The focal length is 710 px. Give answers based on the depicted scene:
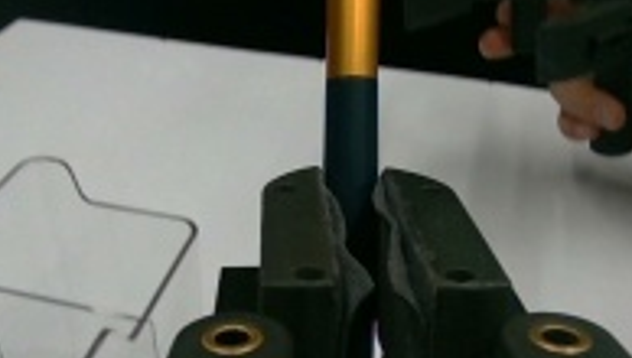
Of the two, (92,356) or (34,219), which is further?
(34,219)

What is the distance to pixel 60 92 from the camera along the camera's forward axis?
499mm

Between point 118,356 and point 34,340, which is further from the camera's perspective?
point 34,340

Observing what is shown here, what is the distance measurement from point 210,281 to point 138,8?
0.744 m

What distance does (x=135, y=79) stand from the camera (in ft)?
1.709

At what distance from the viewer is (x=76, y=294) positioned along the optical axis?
10.36 inches

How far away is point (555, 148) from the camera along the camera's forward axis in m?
0.463

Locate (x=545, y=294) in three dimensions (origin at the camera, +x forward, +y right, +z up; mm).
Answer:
(346, 113, -57)

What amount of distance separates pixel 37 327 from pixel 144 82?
0.300 metres

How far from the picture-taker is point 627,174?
442mm

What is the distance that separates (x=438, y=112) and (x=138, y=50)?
0.782 ft

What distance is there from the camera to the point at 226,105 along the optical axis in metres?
0.493

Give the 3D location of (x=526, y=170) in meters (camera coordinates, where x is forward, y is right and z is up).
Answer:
(0.440, 0.129, 0.004)

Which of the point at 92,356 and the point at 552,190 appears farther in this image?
the point at 552,190

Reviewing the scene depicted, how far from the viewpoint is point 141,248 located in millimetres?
245

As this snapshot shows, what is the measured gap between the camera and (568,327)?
0.238ft

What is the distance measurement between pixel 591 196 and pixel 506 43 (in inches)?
4.39
